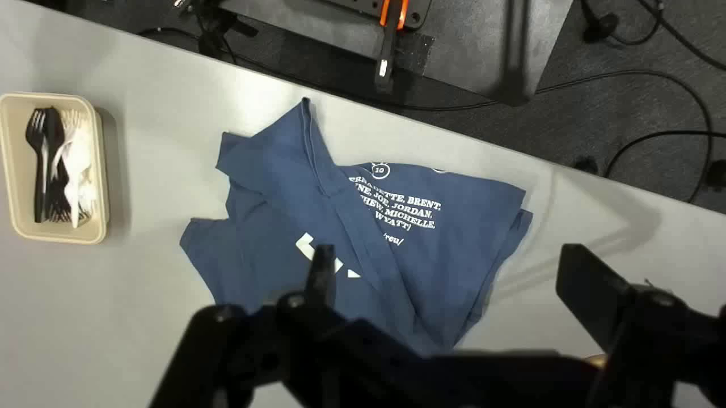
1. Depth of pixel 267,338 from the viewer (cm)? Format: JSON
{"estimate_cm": 11.2}
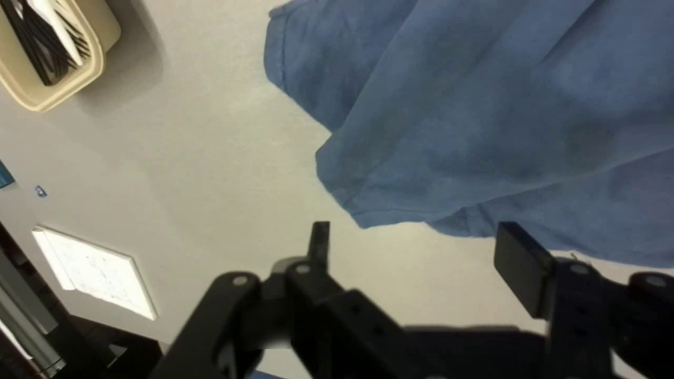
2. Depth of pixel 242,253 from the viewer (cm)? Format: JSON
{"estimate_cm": 42.9}
